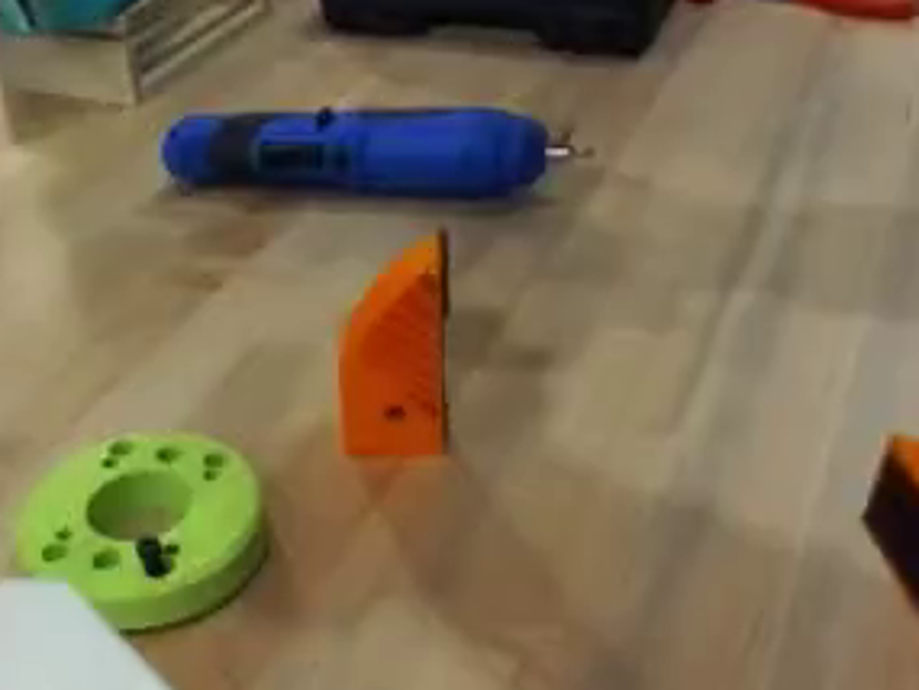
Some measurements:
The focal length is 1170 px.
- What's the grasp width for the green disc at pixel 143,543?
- about 8.5cm
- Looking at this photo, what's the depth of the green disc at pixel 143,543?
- about 39.1cm
